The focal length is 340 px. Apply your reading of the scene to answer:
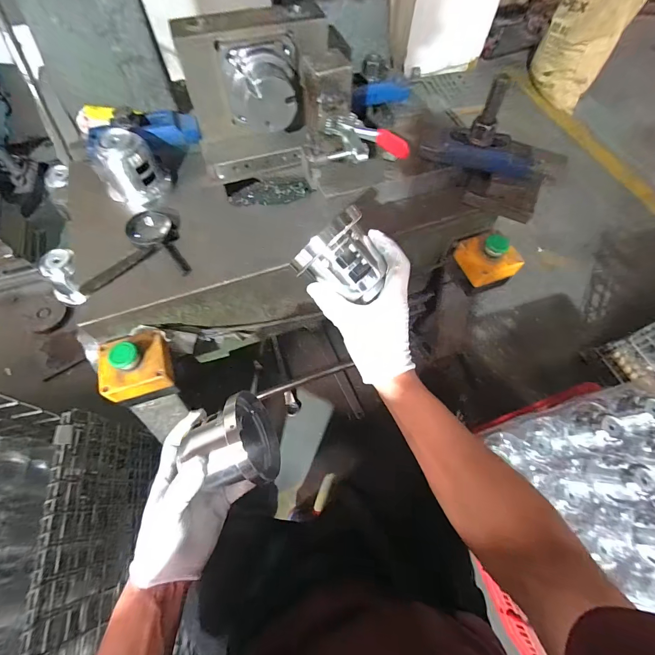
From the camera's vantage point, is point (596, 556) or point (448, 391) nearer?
point (596, 556)

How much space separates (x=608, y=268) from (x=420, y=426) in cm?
171.2

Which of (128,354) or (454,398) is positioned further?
(454,398)

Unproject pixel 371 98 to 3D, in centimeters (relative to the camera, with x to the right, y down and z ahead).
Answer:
(7.6, -39.8, 58.3)

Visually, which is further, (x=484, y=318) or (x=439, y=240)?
(x=484, y=318)

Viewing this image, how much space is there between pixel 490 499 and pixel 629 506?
72.0cm

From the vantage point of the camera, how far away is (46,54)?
494 millimetres

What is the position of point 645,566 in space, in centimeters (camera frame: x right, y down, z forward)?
(61.5, 46.2, 65.0)

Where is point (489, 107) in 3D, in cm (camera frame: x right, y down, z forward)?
(20.8, -28.2, 43.0)

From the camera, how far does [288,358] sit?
1252 mm

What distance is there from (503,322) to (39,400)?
171.0 centimetres

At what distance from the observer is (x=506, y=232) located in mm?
1697

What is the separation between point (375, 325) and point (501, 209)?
1.071 feet

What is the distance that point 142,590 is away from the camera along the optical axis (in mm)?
296

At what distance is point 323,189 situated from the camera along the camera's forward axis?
476 millimetres

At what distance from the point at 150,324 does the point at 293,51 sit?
41.8 cm

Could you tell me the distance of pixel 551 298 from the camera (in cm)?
146.3

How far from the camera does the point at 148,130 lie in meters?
0.497

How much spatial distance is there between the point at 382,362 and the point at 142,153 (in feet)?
1.435

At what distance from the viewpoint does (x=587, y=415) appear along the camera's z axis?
2.405 ft

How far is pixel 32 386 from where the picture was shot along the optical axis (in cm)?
115.2

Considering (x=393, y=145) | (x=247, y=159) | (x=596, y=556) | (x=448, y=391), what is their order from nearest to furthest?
(x=393, y=145) < (x=247, y=159) < (x=596, y=556) < (x=448, y=391)

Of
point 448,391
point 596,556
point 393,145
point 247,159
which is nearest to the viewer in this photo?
point 393,145
